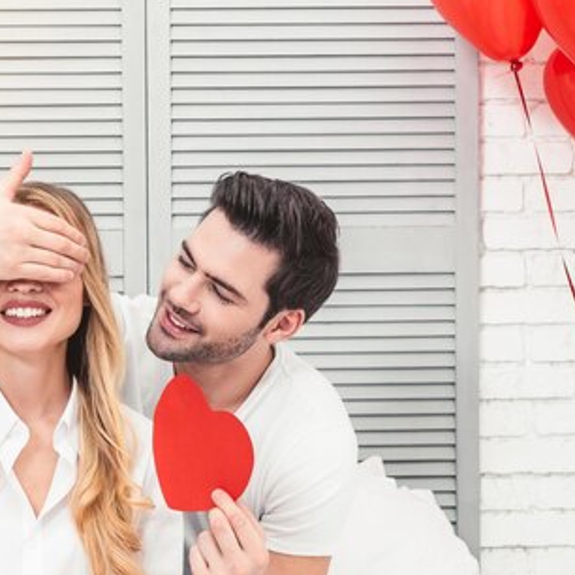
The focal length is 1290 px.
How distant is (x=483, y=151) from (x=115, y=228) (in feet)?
2.61

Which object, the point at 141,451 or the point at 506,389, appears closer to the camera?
the point at 141,451

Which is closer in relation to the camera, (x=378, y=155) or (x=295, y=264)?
(x=295, y=264)

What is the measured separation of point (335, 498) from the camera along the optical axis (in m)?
1.81

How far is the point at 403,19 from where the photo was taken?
2.71 metres

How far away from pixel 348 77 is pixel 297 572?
1237 mm

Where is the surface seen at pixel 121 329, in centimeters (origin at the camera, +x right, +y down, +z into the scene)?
(-24, 6, 185)

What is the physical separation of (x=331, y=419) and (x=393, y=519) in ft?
1.67

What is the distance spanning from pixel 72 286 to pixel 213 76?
1153mm

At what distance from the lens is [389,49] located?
2.71 metres

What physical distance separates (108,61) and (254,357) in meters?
0.99

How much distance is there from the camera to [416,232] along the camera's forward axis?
2.71m

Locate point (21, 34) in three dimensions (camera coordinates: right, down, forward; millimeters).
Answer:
(-545, -517, 2635)

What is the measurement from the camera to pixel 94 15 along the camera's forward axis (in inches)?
105

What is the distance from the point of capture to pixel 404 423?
8.91 feet

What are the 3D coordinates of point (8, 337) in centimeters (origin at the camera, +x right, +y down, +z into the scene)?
(-35, 6, 160)

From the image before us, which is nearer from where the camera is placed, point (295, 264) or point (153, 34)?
point (295, 264)

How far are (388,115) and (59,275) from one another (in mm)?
1289

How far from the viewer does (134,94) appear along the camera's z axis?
2.66 meters

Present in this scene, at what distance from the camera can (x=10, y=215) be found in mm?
1546

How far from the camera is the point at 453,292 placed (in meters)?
2.73
